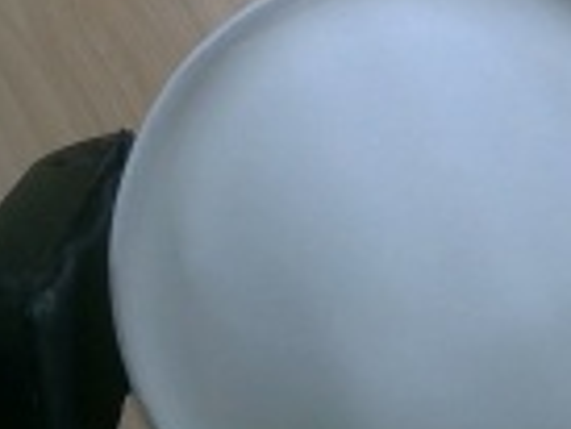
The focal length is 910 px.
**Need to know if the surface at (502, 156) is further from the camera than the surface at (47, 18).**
no

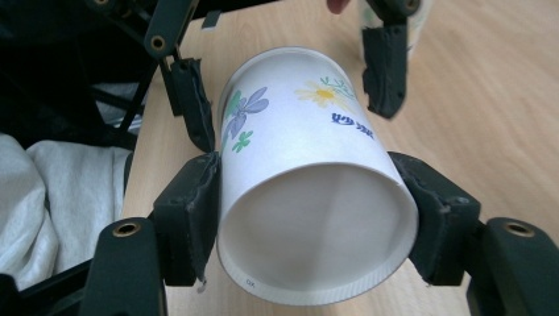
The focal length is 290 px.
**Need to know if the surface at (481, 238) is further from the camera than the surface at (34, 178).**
no

